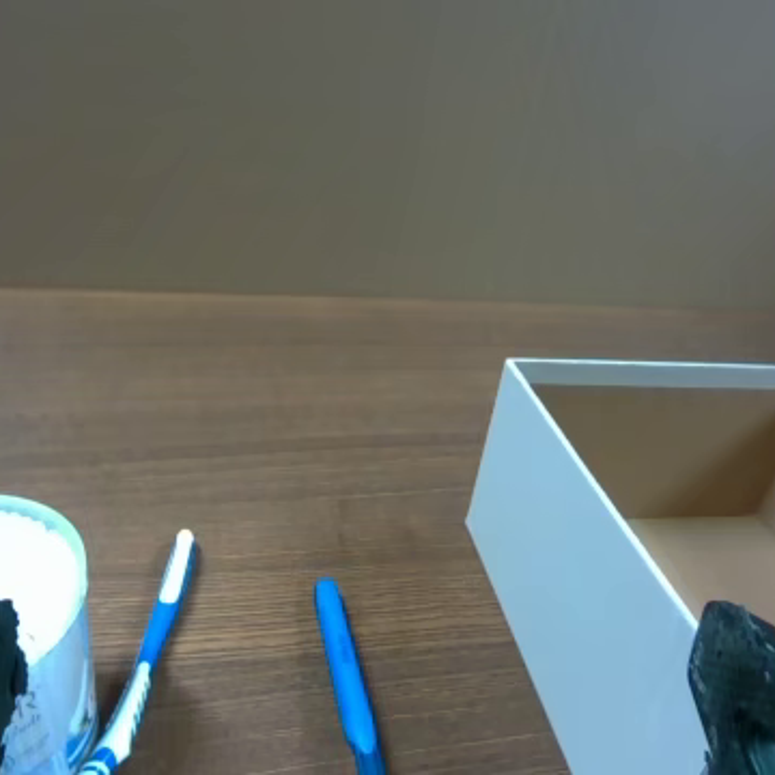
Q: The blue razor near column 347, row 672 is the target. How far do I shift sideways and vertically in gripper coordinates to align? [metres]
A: To line the gripper up with the blue razor near column 347, row 672 in its own frame, it should move 0.005 m to the left and 0.150 m down.
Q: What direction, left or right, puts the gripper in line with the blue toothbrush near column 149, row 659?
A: My answer: left.
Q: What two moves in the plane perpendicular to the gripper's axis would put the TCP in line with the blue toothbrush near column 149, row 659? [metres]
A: You'd move 0.084 m to the left and 0.146 m down.
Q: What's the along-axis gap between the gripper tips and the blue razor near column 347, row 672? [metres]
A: 0.128 m from the fingertips.
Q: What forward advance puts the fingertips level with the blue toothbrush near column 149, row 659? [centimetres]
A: Approximately 13.0 cm.
